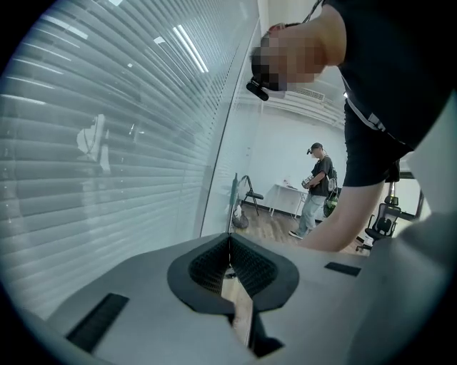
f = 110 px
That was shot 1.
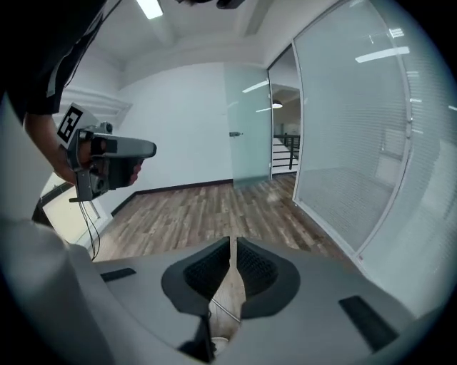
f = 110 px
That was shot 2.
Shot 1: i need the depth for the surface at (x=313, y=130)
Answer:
2.47 metres.
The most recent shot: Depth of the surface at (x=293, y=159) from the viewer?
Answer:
2.57 metres.
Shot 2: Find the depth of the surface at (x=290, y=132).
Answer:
2.26 metres.
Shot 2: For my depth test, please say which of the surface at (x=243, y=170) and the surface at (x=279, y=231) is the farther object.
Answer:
The surface at (x=243, y=170).
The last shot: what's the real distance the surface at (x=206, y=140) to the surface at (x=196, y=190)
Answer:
0.99 metres.
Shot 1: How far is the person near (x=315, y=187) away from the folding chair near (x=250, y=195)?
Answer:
1.26 metres.
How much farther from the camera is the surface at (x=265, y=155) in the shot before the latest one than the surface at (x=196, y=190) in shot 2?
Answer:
0.60 metres.
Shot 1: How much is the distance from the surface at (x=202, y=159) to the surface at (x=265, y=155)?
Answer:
2.60 metres.
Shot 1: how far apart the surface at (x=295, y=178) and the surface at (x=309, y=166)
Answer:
0.59 metres.
